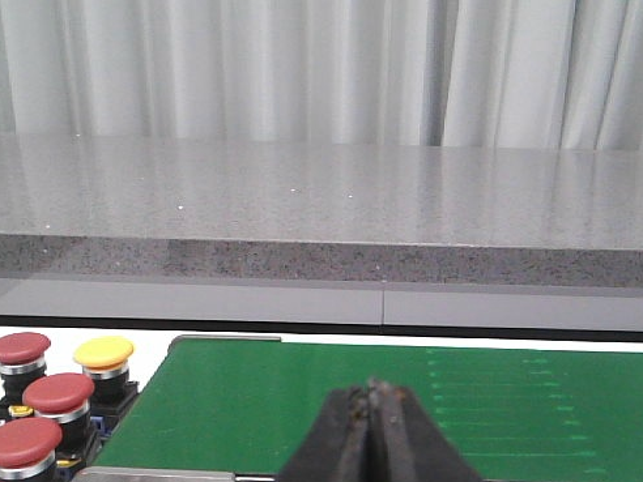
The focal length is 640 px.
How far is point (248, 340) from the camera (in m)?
0.458
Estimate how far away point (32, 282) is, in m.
0.625
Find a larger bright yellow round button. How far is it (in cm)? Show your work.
Position in the image: (106, 352)
Edge pixels: (75, 352), (132, 352)
Size in pixels = 132 − 75 = 57 px
True size ≈ 3.6 cm
Distance from the camera = focal length × true size / size in pixels = 640 × 3.6 / 57 = 40.4 cm
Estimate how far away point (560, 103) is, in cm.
106.6
